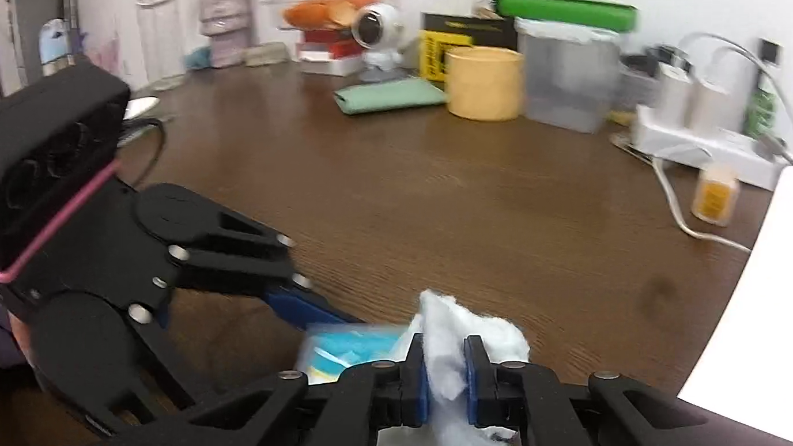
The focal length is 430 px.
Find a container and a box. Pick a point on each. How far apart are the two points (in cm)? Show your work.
Container: at (483, 89), depth ≈ 51.6 cm
Box: at (442, 31), depth ≈ 64.6 cm
Difference across the image ≈ 16.1 cm
Depth difference = 64.6 - 51.6 = 13.0 cm
Distance = √(difference across the image² + depth difference²) = √(16.1² + 13.0²) = 20.7 cm
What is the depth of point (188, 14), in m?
0.95
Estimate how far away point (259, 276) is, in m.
0.20
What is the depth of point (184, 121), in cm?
60.3
